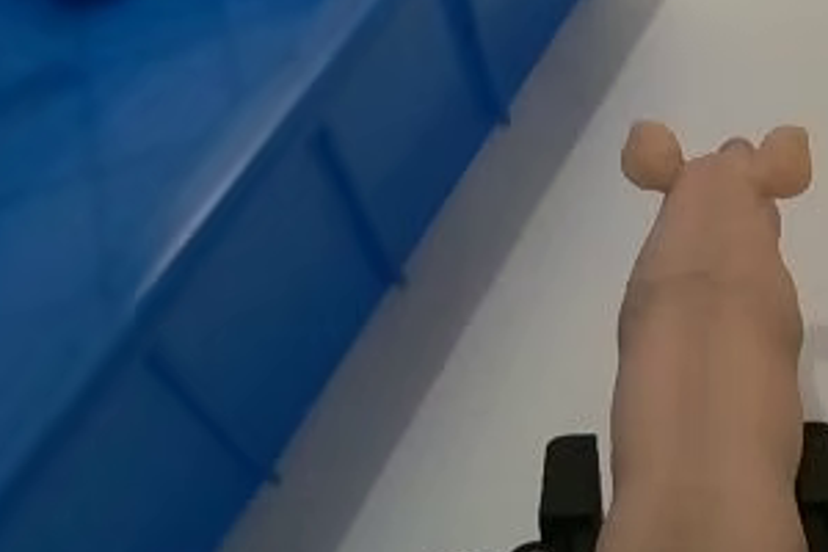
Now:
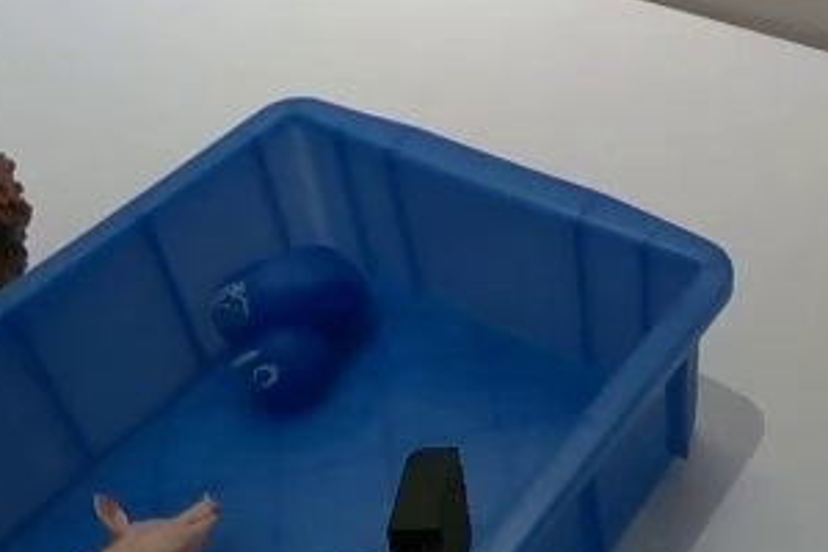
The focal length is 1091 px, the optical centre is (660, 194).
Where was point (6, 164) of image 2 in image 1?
out of view
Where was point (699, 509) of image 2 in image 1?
[613, 48]
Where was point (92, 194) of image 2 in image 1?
out of view
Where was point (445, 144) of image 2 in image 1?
out of view
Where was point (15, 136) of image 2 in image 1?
out of view
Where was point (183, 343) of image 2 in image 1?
out of view
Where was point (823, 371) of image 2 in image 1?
out of view
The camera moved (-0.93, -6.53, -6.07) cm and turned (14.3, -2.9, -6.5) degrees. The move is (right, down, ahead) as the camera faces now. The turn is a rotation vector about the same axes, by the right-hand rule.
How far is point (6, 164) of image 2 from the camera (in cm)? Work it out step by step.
Match in image 1: out of view, so can't triangulate
Estimated depth ≈ 36.0 cm
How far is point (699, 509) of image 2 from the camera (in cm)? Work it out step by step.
Match in image 1: (613, 48)
Lens distortion: small
With the camera's turn undone = (613, 48) rotated by (-14.3, 2.9, 6.5) degrees = (670, 320)
Parallax in y = 320 - 509 = -189 px
Pixels from centre = 320 - 194 = 126 px
Depth = (focal length · move down - pixels from centre · move ahead) / parallax = (1091 · (-6.53) - 126 · (-6.07)) / (-189) = (-7124.23 - (-764.82)) / (-189) = -6359.41 / (-189) = 33.6 cm
